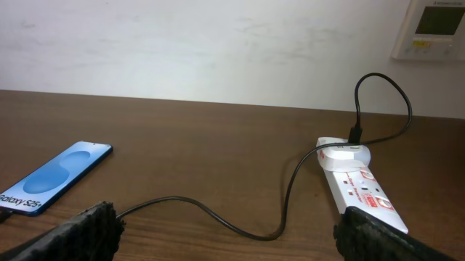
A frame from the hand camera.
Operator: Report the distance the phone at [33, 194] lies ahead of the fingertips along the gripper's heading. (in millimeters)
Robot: The phone at [33, 194]: 174 millimeters.
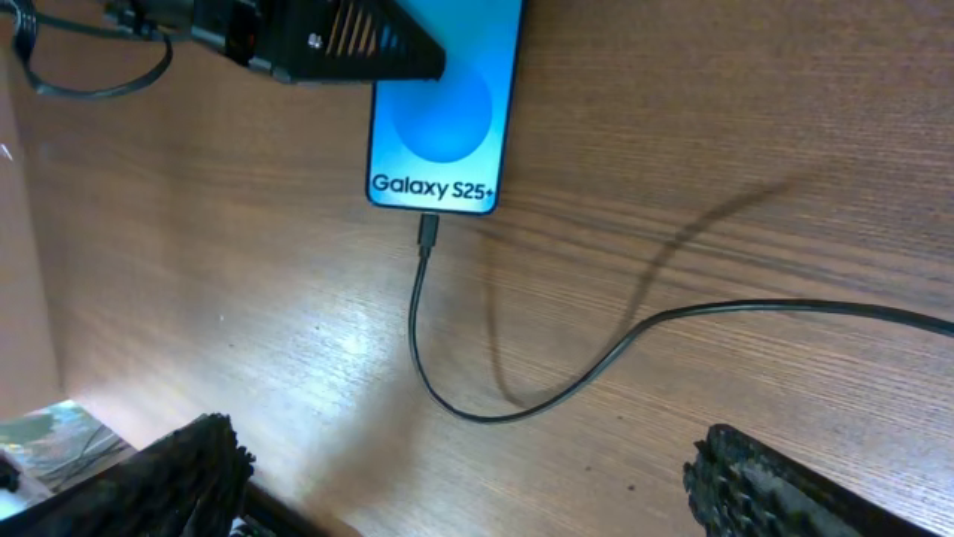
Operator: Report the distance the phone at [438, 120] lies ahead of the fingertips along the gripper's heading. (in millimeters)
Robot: The phone at [438, 120]: 200 millimeters.
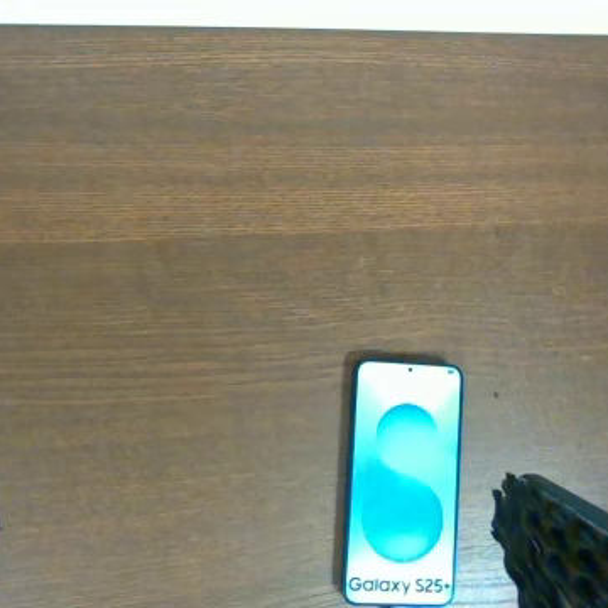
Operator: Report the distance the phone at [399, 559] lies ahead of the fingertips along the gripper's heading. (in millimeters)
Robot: The phone at [399, 559]: 178 millimeters.
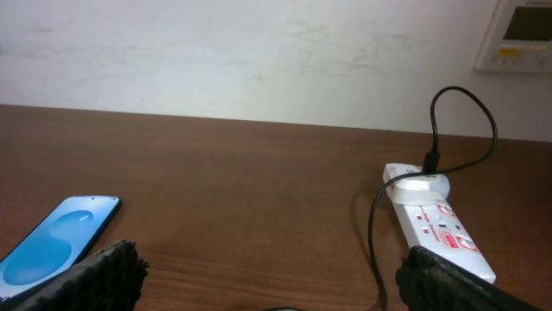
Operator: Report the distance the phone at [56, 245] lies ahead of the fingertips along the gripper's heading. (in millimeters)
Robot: The phone at [56, 245]: 156 millimeters.
